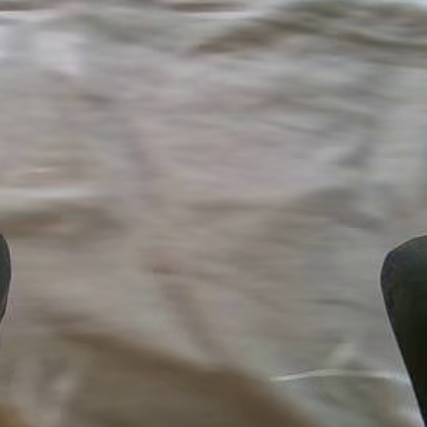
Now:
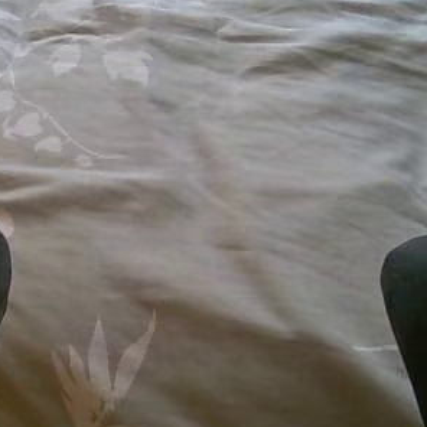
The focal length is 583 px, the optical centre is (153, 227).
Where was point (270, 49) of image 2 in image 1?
[217, 22]
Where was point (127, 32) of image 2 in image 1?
[60, 6]
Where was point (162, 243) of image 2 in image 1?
[90, 270]
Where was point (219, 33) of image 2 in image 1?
[163, 1]
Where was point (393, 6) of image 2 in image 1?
out of view
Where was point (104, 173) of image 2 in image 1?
[32, 190]
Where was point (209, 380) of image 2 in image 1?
[136, 411]
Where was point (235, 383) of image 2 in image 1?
[160, 413]
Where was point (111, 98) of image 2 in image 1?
[41, 95]
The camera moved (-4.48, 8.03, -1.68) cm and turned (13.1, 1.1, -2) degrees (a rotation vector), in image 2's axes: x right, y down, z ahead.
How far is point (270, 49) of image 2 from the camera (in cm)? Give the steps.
In image 1: (217, 22)
Lens distortion: small
Without the rotation = (217, 22) rotated by (-13.1, -1.1, 2) degrees = (207, 165)
Shift in y = 165 - 49 = 116 px
Pixels from centre = 165 - 227 = -62 px
Depth = (focal length × move down - pixels from centre × move ahead) / shift = (583 × 8.03 - (-62) × (-1.68)) / 116 = (4681.49 - 104.16) / 116 = 4577.33 / 116 = 39.5 cm
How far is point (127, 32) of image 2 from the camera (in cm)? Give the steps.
In image 1: (60, 6)
Lens distortion: small
Without the rotation = (60, 6) rotated by (-13.1, -1.1, 2) degrees = (59, 145)
Shift in y = 145 - 32 = 113 px
Pixels from centre = 145 - 227 = -82 px
Depth = (focal length × move down - pixels from centre × move ahead) / shift = (583 × 8.03 - (-82) × (-1.68)) / 113 = (4681.49 - 137.76) / 113 = 4543.73 / 113 = 40.2 cm
